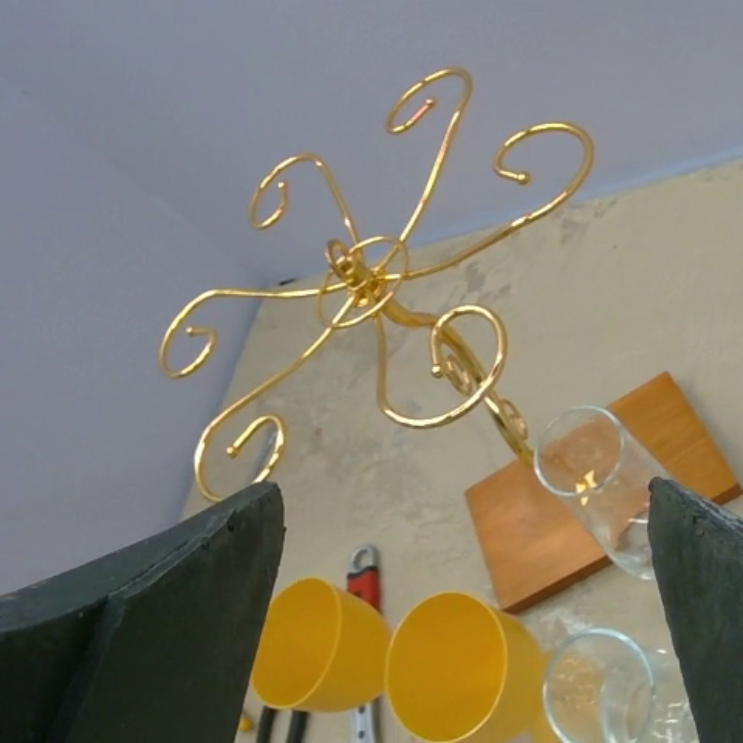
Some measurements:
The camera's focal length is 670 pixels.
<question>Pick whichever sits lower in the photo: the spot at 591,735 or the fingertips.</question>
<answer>The spot at 591,735.</answer>
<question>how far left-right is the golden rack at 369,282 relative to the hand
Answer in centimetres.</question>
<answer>Left by 4.8 centimetres.</answer>
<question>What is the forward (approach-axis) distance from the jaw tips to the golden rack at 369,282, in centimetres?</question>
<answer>18.2 centimetres.</answer>
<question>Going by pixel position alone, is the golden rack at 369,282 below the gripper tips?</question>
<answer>No.</answer>
